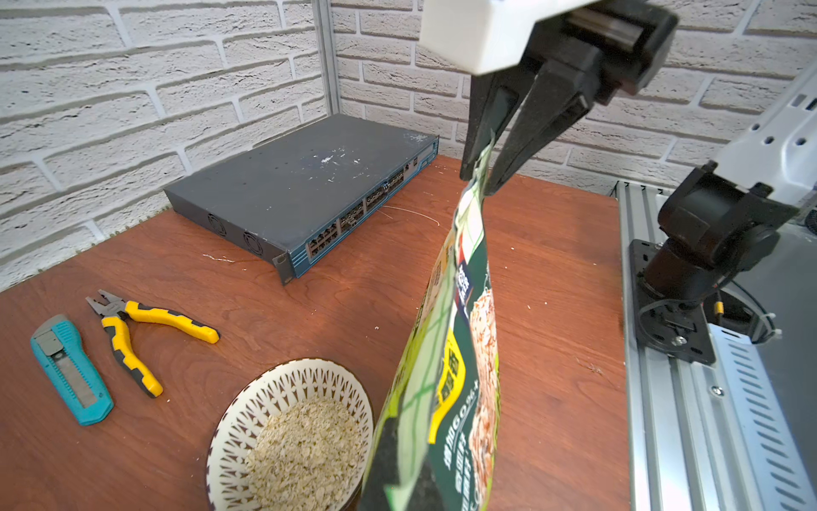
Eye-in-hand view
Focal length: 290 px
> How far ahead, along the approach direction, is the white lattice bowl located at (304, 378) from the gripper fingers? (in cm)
12.2 cm
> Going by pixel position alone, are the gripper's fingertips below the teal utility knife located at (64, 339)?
yes
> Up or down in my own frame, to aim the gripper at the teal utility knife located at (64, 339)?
down
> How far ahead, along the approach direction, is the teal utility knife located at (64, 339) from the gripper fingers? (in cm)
17.4 cm
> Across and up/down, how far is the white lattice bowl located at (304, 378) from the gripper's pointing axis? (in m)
left by 0.087 m / down by 0.112 m
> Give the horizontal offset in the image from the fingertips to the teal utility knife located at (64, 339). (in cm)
left by 35.8 cm
